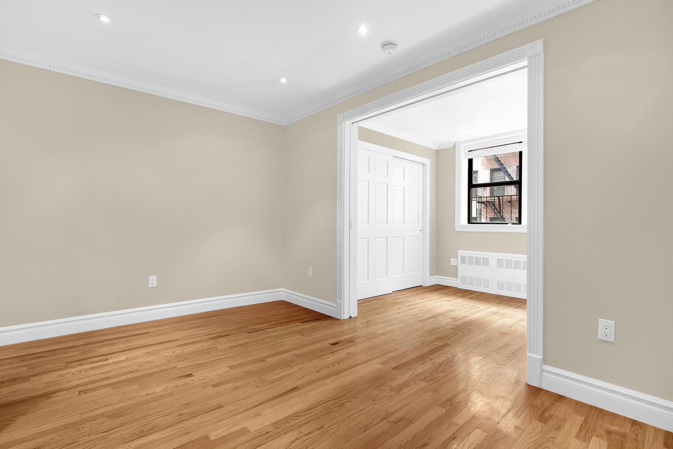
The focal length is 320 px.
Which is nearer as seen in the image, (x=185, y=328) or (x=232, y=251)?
(x=185, y=328)

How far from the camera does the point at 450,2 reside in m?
2.13

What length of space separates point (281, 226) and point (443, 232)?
9.91 ft

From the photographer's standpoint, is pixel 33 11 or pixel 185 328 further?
pixel 185 328

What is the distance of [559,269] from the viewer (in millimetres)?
2055

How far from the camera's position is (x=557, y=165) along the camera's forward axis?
206cm

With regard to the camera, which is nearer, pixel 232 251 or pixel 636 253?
pixel 636 253

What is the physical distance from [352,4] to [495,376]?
2.80 m

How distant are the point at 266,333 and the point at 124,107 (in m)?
2.82

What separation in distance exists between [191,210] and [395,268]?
3.20m

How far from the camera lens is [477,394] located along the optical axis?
201 centimetres

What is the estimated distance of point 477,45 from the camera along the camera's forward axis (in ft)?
8.14

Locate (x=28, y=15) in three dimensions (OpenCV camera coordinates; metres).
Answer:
(-2.29, -1.55, 2.34)

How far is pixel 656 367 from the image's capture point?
5.59ft

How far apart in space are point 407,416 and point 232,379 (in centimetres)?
120

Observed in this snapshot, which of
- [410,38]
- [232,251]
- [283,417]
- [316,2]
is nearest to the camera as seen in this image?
[283,417]

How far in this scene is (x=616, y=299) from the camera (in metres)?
1.84

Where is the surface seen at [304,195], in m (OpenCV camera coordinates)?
(-0.43, -0.39, 4.29)

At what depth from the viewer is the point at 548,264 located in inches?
82.4

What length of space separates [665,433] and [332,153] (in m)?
3.43

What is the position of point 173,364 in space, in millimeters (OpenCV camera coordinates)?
(-1259, 1079, 2432)

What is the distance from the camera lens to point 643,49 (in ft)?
5.81

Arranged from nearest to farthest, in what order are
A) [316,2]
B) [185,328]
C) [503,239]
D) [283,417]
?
[283,417], [316,2], [185,328], [503,239]
